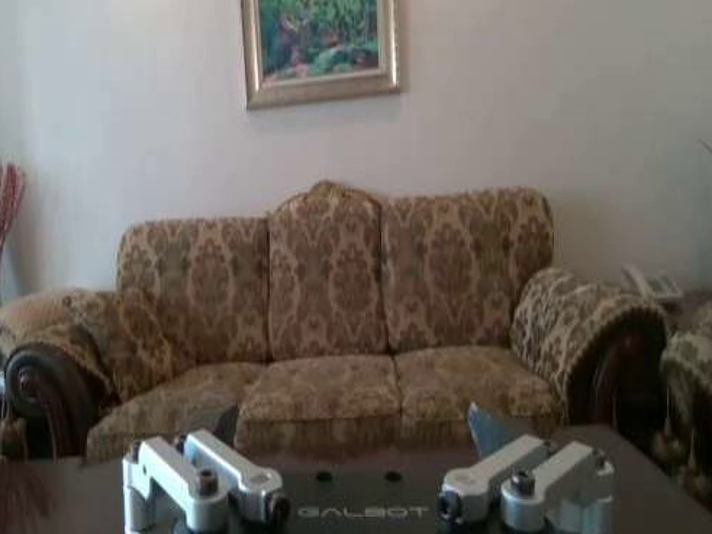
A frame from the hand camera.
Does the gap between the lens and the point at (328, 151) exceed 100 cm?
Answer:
yep
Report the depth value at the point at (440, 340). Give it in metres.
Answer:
The camera is 2.08 m from the point at (440, 340).
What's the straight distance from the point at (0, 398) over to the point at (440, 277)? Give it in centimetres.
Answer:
Estimated: 181 cm.
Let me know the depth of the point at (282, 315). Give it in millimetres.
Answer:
2143 mm.
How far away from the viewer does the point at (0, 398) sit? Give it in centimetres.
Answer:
Its depth is about 172 cm.
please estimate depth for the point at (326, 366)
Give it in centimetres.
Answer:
I'd estimate 191 cm.
